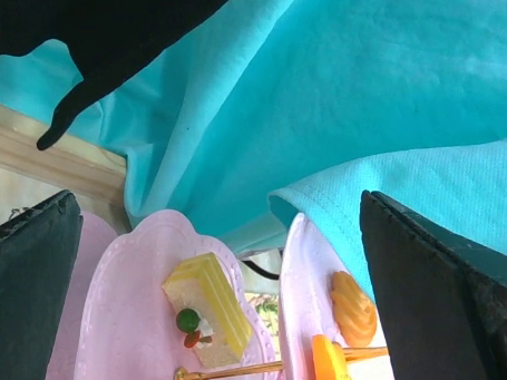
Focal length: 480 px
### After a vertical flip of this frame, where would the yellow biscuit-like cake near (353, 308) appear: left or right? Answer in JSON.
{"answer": "right"}

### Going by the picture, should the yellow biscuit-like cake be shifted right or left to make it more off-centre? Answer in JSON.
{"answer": "right"}

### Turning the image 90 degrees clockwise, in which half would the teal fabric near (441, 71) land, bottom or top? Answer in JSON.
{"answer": "bottom"}

